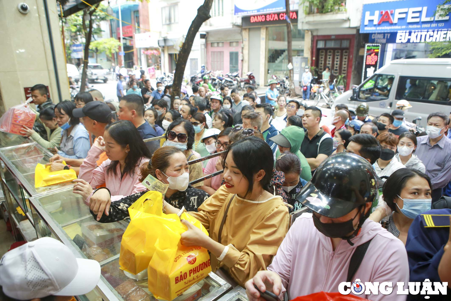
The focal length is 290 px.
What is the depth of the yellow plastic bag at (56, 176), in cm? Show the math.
Opposite edges: (34, 176), (76, 176)
Real span: about 37.7 cm
Apparent span = 76 - 34 = 42 px
Distance from the camera = focal length * real span / apparent span = 290 * 37.7 / 42 = 260.3 cm
